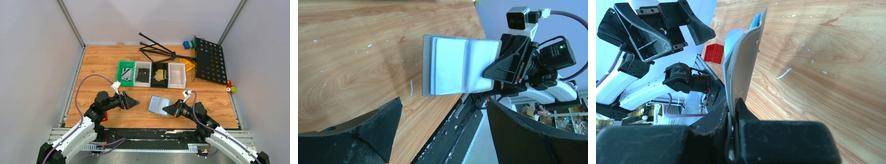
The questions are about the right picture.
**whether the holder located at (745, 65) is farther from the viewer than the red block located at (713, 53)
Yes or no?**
No.

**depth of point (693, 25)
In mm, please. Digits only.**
309

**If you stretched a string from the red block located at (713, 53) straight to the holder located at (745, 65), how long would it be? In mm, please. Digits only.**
377

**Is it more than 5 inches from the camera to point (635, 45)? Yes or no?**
Yes.

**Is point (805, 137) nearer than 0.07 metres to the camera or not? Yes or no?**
Yes.

